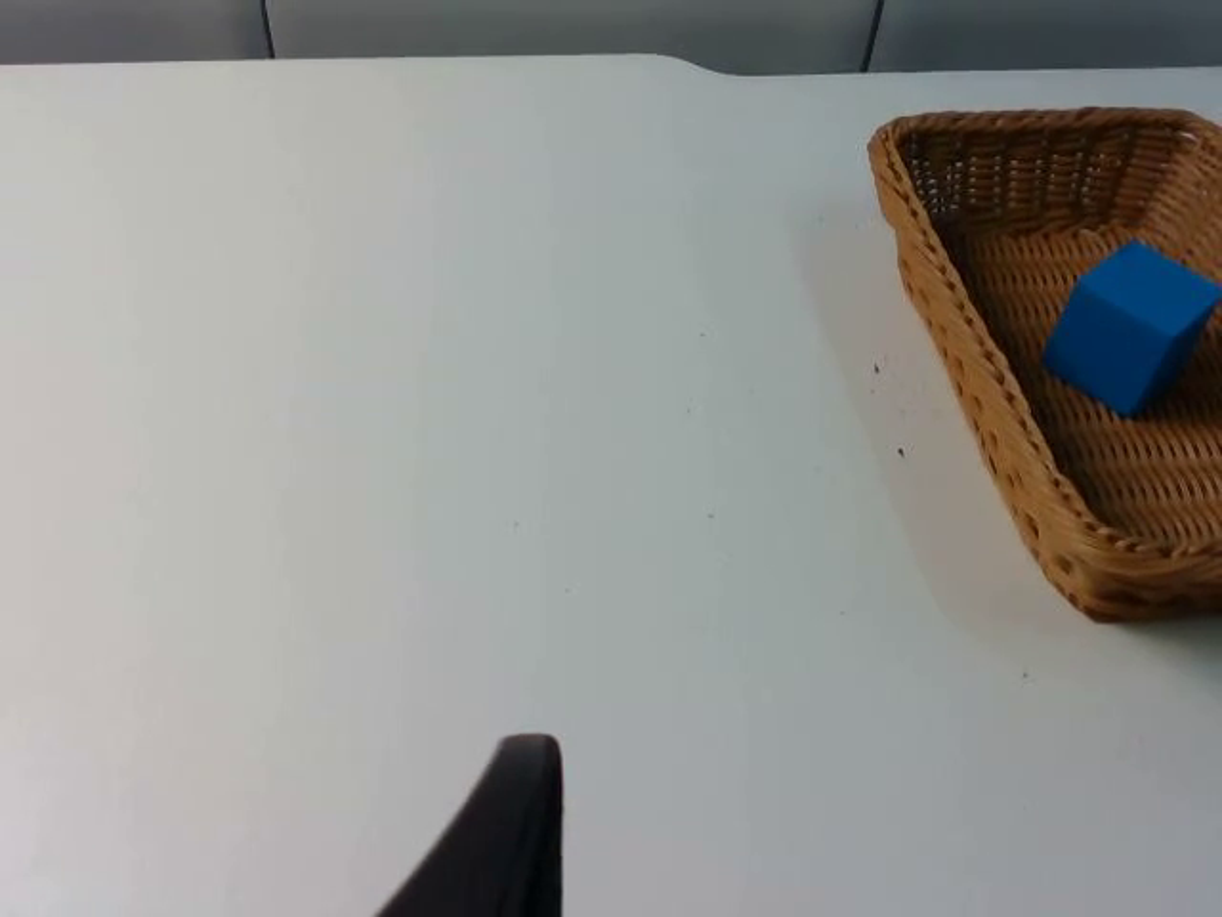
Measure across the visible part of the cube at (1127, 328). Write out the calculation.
Physical size: about 6.9 cm
Edges: (1089, 395), (1168, 258)
Apparent size = sqrt((1168 - 1089)^2 + (395 - 258)^2) = 158 px
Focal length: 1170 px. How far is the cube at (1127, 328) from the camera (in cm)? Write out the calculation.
Distance from the camera = focal length * physical size / apparent size = 1170 * 6.9 / 158 = 51.1 cm
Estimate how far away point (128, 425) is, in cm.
52.5
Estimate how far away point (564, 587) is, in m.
0.478
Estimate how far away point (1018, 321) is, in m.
0.586
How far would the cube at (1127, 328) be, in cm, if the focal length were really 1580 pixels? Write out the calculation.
Distance from the camera = focal length * physical size / apparent size = 1580 * 6.9 / 158 = 69.0 cm
